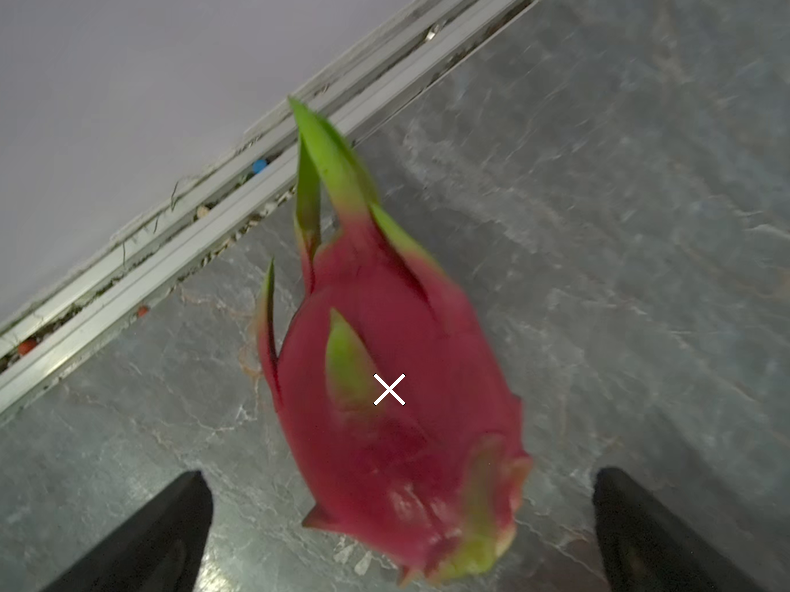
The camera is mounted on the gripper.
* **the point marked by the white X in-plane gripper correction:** Right by 1 mm; up by 7 mm.
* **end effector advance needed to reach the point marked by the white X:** 28 mm.
